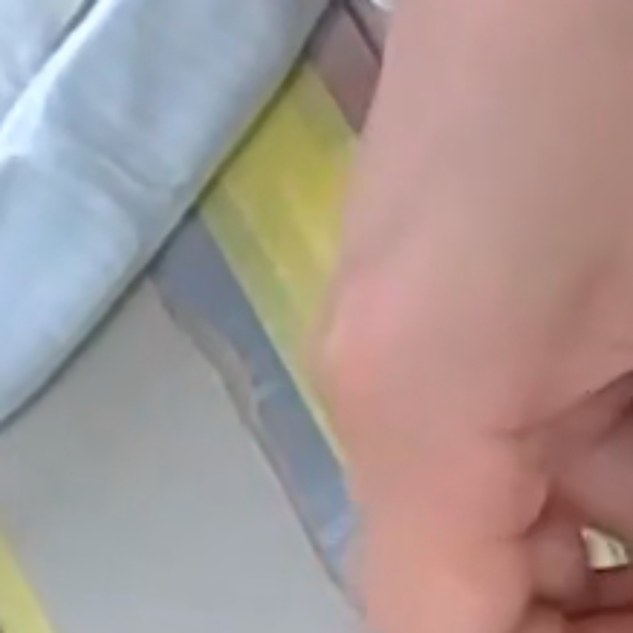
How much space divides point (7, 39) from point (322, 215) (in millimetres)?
65

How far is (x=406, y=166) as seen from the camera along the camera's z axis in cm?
18.3

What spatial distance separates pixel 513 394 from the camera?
180mm

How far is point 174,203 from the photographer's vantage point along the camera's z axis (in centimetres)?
28.0

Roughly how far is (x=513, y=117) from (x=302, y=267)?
111 mm

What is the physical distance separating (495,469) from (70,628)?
123 millimetres

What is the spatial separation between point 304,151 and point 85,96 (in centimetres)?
3.9

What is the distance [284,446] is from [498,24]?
0.121 m

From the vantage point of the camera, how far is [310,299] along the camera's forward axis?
11.26 inches

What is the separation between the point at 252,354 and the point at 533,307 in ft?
0.374

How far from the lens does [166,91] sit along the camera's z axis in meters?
0.281

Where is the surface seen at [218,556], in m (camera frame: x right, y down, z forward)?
(-0.017, 0.041, 0.283)

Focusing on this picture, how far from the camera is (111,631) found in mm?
282

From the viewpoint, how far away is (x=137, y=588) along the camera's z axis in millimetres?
283

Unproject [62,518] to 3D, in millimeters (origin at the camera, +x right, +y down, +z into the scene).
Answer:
(-43, 35, 284)

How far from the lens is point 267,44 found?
0.282 meters

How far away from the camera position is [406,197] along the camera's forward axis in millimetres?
182

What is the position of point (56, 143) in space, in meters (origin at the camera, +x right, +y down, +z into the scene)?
(-0.044, -0.029, 0.279)
